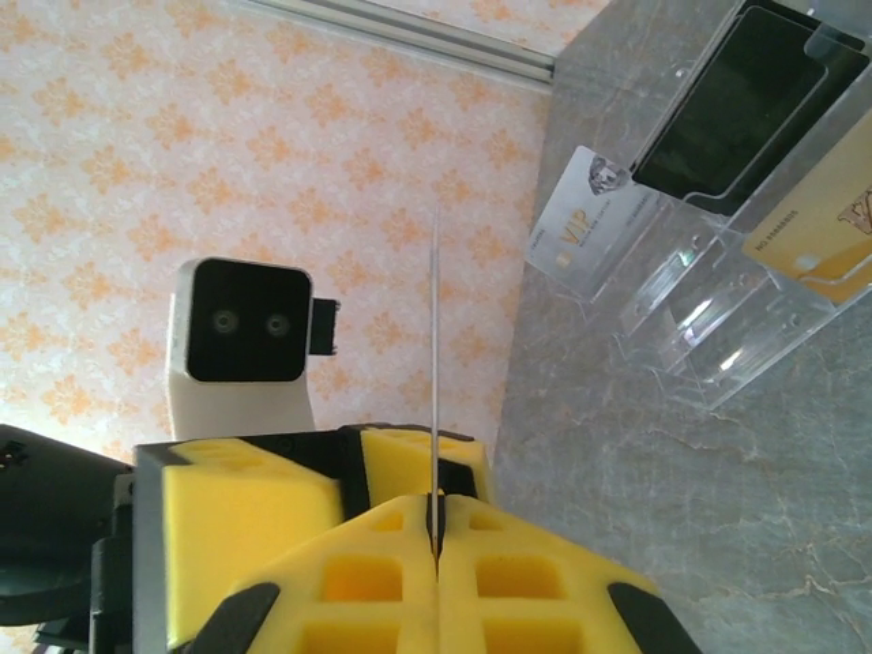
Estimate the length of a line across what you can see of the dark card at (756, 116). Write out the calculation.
Real span ≈ 5.7 cm
Edges: (695, 76), (796, 143)
Span in pixels = sqrt((796 - 695)^2 + (143 - 76)^2) = 121 px
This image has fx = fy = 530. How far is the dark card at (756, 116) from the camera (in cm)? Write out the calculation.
Depth = focal length * real span / span in pixels = 530 * 5.7 / 121 = 25.0 cm
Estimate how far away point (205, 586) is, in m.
0.100
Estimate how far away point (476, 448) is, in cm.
15.0
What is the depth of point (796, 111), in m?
0.233
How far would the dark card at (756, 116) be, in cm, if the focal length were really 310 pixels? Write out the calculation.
Depth = focal length * real span / span in pixels = 310 * 5.7 / 121 = 14.6 cm
